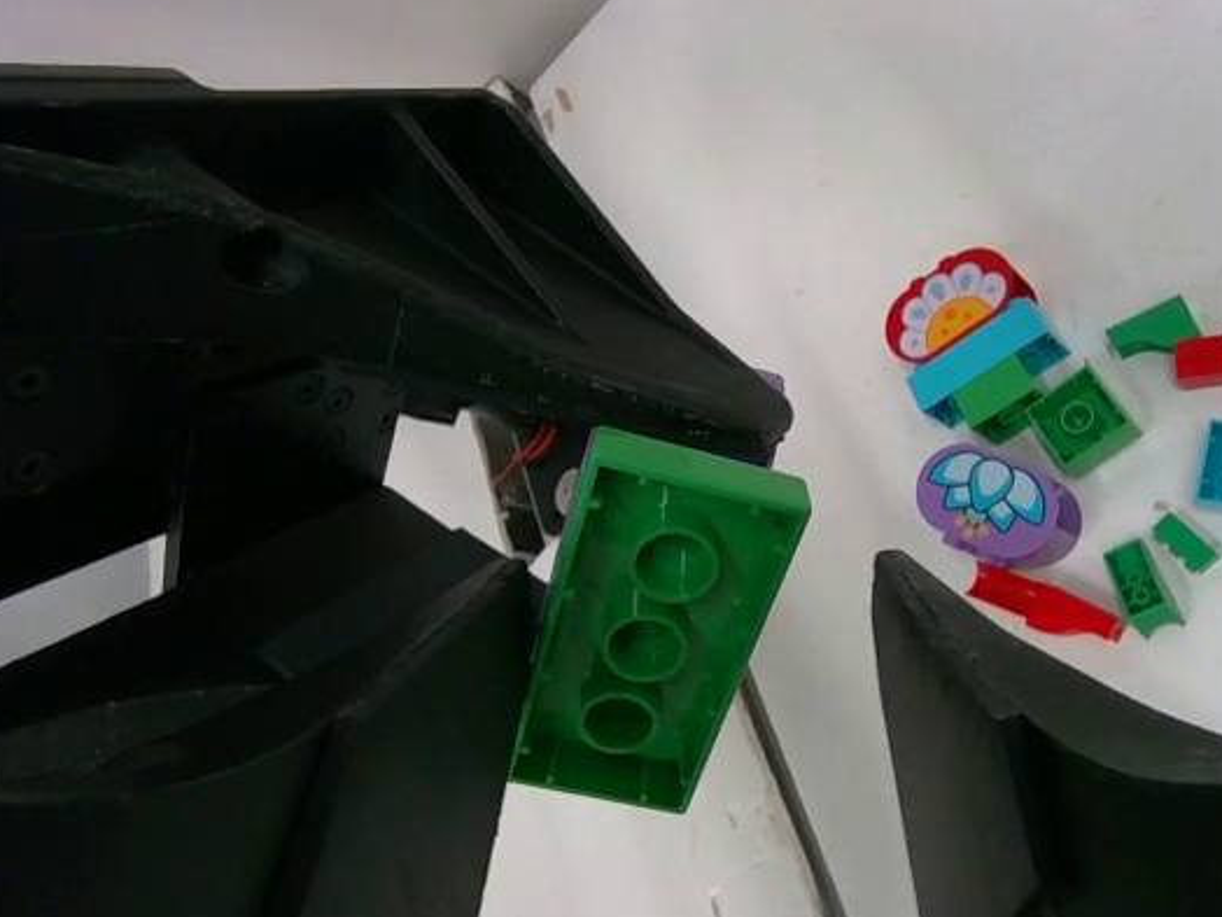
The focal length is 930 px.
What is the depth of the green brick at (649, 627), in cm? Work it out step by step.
Actual size ≈ 3.2 cm
Edge pixels: (548, 599), (750, 655)
Size in pixels = √((750 - 548)² + (655 - 599)²) = 210 px
Depth = focal length · actual size / size in pixels = 930 · 3.2 / 210 = 14.2 cm
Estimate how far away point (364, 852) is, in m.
0.08
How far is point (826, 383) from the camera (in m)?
0.48
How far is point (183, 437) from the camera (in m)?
0.16
